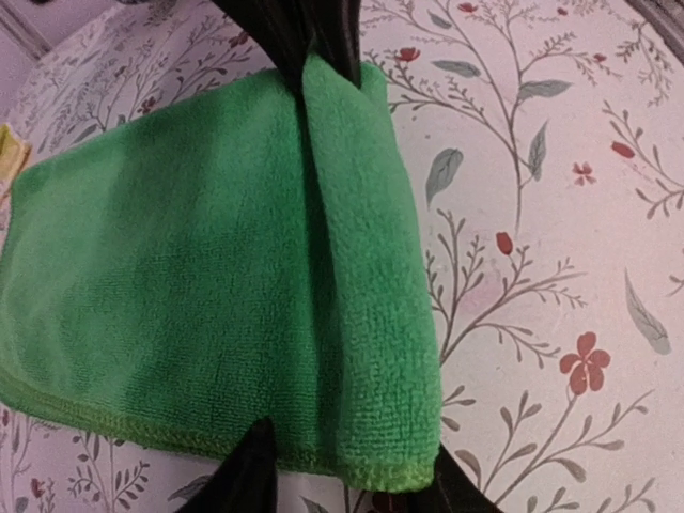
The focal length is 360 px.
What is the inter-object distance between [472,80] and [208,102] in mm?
119

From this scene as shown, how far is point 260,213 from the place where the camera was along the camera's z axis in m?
0.121

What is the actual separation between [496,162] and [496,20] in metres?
0.099

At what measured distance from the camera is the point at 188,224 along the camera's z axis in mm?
129

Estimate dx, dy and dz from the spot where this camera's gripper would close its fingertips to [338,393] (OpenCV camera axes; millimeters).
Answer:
(-1, -13, 2)

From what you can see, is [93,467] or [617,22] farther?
[617,22]

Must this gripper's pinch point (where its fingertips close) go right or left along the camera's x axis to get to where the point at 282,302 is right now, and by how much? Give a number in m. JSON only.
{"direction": "left", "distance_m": 0.017}

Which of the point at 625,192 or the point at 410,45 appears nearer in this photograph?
the point at 625,192

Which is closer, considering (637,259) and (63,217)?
(637,259)

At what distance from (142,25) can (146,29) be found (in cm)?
2.2

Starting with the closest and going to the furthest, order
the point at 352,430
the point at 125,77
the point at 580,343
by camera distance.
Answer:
the point at 352,430
the point at 580,343
the point at 125,77

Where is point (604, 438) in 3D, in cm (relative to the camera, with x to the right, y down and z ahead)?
(8.0, 5.7, 8.0)

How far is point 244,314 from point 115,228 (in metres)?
0.082

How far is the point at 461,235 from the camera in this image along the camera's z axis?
0.387 feet

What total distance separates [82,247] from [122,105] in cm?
13.0

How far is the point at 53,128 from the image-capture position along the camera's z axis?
0.247 m

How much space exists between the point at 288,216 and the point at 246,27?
0.227 feet

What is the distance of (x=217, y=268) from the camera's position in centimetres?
11.9

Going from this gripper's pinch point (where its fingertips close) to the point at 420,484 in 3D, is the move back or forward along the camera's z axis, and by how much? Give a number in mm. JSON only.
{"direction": "back", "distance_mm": 29}

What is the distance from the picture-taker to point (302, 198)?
0.118 m

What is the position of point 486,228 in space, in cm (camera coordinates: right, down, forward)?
(5.0, -0.8, 11.6)

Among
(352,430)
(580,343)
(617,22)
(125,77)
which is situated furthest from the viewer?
(125,77)

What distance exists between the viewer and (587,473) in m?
0.077

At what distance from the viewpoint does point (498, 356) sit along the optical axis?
0.100 metres

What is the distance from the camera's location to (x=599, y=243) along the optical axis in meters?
0.103

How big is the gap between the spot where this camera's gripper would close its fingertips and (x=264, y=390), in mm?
26

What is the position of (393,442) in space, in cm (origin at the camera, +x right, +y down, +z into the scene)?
(1.1, 3.8, 6.5)
